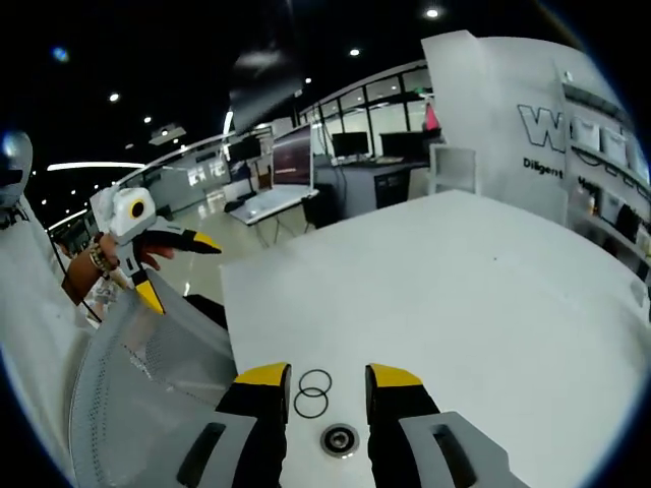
A string stretched from the point at x=412, y=361 to the point at x=355, y=115 would measure 4754 mm.
With the point at x=283, y=376 set to zero depth, the point at x=407, y=135 sits at 2803 mm.
Judging by eye, the point at x=412, y=361 is 257 mm from the camera.
A string stretched from the point at x=407, y=135 to the point at x=399, y=126 would measure 455 mm.
Judging by eye, the point at x=355, y=115 is 3750 mm from the camera.
Between the point at x=308, y=129 and the point at x=362, y=414, the one that lies farther from the camera is the point at x=308, y=129.
